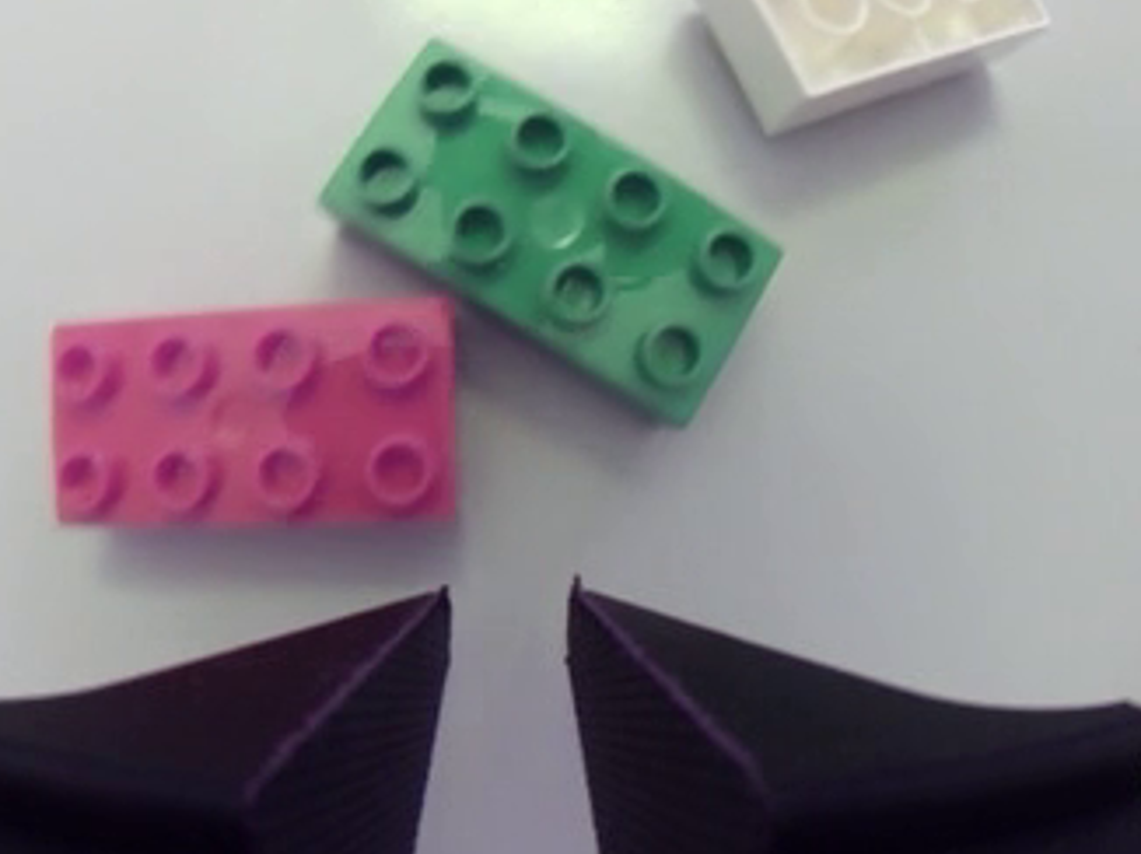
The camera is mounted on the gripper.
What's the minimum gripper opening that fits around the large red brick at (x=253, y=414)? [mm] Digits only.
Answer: 30
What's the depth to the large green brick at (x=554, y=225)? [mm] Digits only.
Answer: 112
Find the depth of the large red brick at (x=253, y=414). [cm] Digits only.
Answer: 10.8
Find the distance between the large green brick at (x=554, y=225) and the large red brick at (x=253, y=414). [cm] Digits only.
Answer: 5.0
